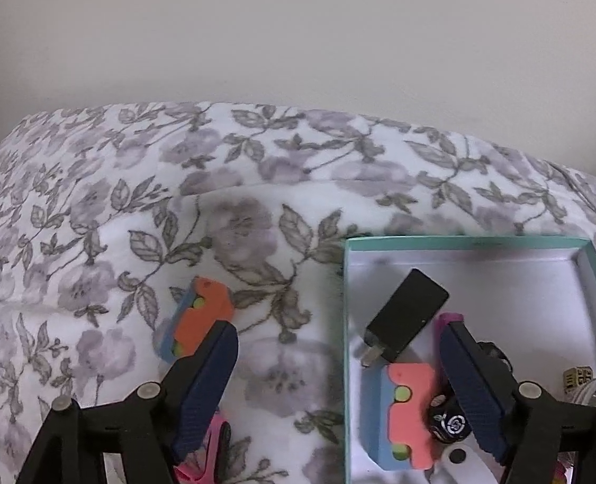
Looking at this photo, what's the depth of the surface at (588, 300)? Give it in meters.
0.199 m
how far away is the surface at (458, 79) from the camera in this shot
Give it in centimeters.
28.9 cm
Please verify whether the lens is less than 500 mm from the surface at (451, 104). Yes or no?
Yes
